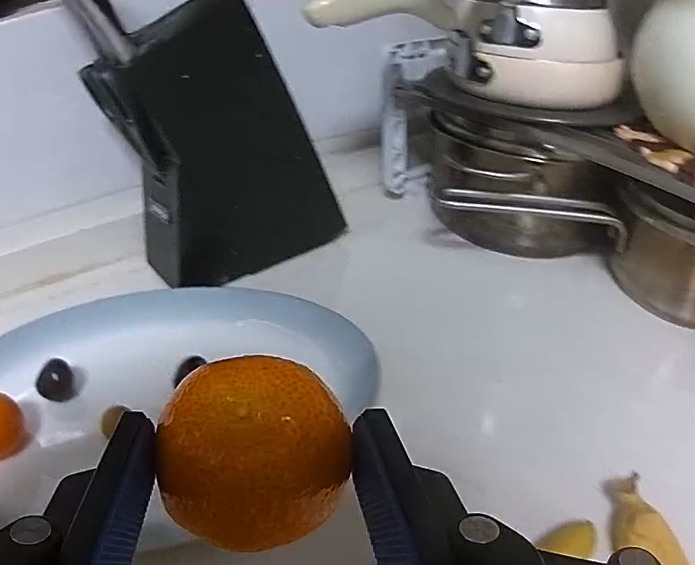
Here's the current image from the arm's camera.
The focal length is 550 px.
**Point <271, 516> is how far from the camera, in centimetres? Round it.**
11 cm

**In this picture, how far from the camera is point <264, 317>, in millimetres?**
399 mm

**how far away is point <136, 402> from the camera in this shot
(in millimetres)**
340 mm

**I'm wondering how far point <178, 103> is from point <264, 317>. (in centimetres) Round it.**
17 cm

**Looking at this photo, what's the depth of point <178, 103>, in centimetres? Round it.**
36 cm

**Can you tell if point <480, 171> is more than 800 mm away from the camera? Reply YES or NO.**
NO

